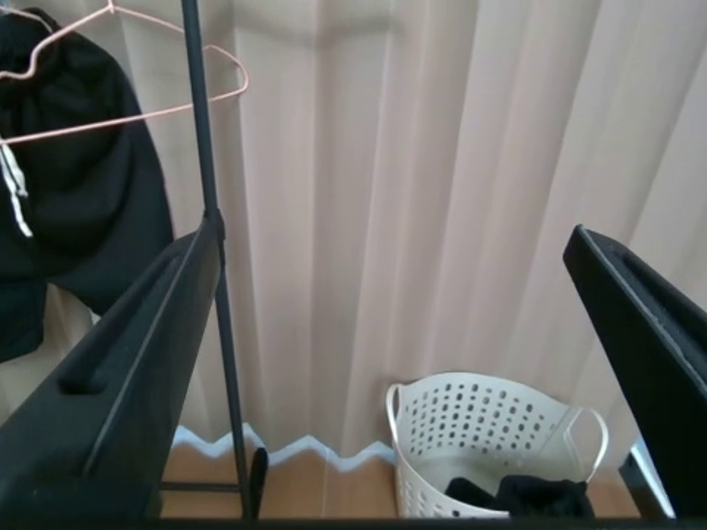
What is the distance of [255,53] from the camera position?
801mm

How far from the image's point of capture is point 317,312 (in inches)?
45.04

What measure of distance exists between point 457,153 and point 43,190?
682 millimetres

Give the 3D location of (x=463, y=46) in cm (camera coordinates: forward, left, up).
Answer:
(78.5, -18.0, 35.9)

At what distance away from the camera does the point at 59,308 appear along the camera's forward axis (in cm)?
105.0

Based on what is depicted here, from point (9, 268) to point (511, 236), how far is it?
887mm

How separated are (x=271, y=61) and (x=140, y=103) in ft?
0.803

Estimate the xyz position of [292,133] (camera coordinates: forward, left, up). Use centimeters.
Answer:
(91.6, 11.6, 25.1)

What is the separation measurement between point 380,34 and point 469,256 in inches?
18.42

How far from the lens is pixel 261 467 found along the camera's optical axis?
1300 mm

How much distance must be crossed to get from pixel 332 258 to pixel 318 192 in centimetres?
14.6

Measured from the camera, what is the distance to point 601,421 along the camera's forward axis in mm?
999

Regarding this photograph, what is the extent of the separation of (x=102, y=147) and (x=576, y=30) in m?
0.797

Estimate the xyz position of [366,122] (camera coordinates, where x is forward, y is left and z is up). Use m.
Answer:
(0.852, -0.022, 0.252)

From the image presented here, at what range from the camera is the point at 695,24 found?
758mm

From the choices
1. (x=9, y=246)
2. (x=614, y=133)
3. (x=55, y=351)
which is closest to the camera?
(x=9, y=246)

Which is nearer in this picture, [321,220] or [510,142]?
[510,142]

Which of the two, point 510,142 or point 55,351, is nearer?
point 510,142

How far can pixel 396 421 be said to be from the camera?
3.540 feet

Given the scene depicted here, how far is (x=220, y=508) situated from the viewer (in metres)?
1.211

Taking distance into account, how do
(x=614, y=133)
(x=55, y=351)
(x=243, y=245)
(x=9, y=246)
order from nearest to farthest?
(x=9, y=246), (x=614, y=133), (x=243, y=245), (x=55, y=351)

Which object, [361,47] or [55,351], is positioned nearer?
[361,47]

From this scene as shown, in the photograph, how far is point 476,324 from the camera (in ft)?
3.677
